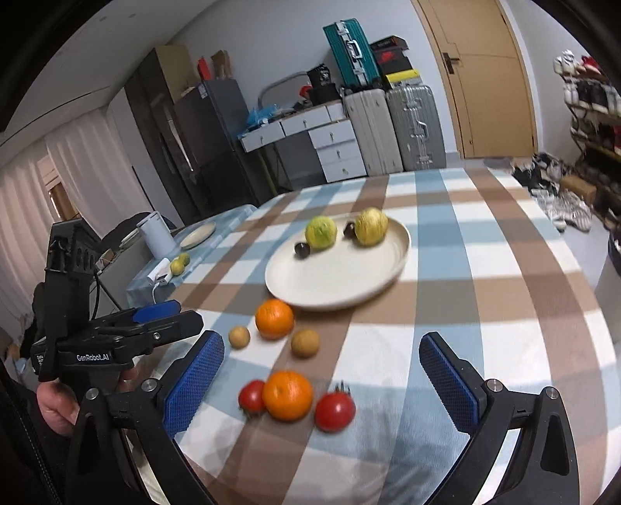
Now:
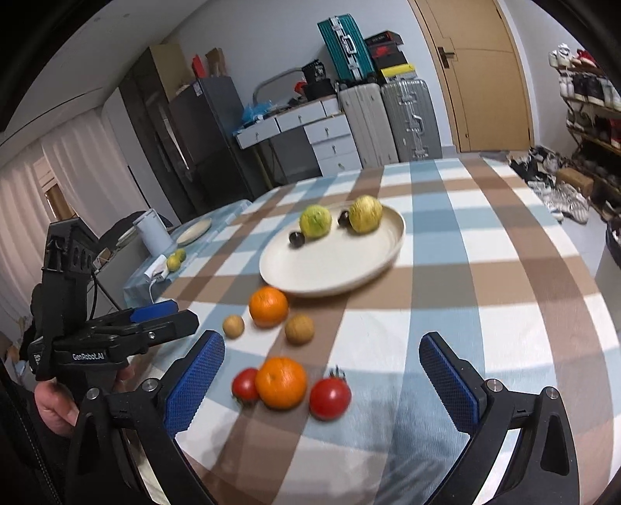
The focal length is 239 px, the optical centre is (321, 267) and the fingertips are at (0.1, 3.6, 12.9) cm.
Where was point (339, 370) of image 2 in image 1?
[344, 384]
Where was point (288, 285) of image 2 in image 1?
[293, 297]
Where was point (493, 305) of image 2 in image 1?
[495, 322]
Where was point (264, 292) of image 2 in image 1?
[270, 304]
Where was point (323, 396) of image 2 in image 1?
[328, 409]
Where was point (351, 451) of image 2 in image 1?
[355, 461]
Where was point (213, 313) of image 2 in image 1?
[219, 322]
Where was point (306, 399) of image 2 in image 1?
[311, 412]
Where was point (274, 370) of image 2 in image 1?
[281, 384]
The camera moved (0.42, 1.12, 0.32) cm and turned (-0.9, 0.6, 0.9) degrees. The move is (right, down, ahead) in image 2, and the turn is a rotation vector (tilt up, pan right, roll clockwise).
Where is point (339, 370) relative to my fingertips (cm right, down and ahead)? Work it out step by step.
In image 1: (344, 384)
Lens distortion: small
With the camera's turn undone = (344, 384) rotated by (0.9, -0.6, -0.9) degrees = (343, 379)
Disparity in y = 379 - 370 = 9 px, too small to triangulate
Estimated depth ≈ 18.9 cm
Right of the camera ≈ 1.6 cm
Down from the camera ≈ 8.7 cm
From the fingertips = (right, down, depth) - fingertips = (1.6, 8.7, 18.9) - (0.1, 3.6, 12.9) = (1.5, 5.1, 6.0) cm
Between the fingers? no
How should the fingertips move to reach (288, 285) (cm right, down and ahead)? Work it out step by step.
In image 1: (293, 297)
Lens distortion: small
With the camera's turn undone = (293, 297) rotated by (0.9, -0.6, -0.9) degrees = (291, 294)
Disparity in y = 294 - 285 = 9 px, too small to triangulate
Estimated depth ≈ 29.4 cm
Right of the camera = (x - centre x) × depth / focal length = (288 - 321) × 29.4 / 239 = -4.1 cm
Down from the camera = (y - centre y) × depth / focal length = (285 - 267) × 29.4 / 239 = 2.2 cm
From the fingertips = (right, down, depth) - fingertips = (-4.1, 2.2, 29.4) - (0.1, 3.6, 12.9) = (-4.2, -1.4, 16.5) cm
Between the fingers? no
